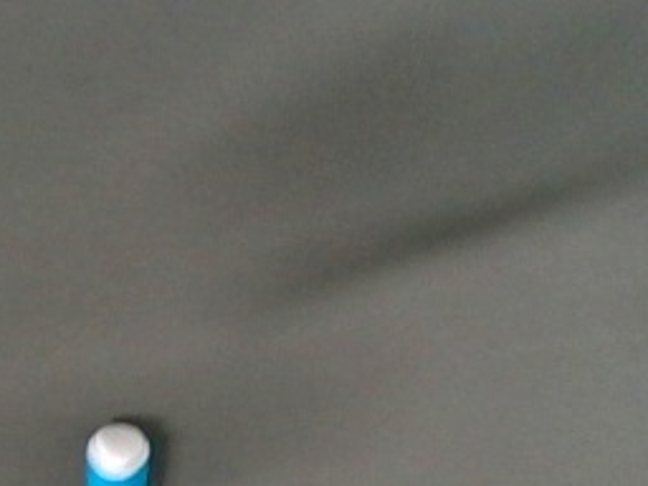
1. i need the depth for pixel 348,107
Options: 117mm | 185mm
185mm
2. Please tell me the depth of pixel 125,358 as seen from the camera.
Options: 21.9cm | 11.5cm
21.9cm
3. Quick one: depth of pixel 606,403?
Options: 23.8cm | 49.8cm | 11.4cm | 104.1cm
23.8cm
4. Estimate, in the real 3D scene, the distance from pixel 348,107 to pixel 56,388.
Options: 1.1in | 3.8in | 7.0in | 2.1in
3.8in
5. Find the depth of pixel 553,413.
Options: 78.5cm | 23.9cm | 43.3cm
23.9cm
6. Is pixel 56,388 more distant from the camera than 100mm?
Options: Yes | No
Yes
